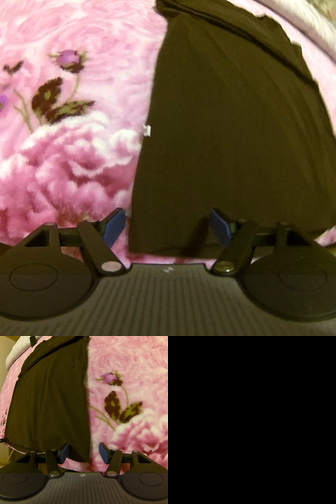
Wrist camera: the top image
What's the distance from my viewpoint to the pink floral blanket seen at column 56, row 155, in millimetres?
145 mm.
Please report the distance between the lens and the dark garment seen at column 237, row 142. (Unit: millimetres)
224 mm.
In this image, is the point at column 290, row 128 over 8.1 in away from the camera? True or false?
True.
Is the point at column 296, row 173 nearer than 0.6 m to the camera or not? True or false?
True.
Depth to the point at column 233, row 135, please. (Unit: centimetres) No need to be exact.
23 cm.
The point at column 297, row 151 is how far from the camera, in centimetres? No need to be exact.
27 cm.
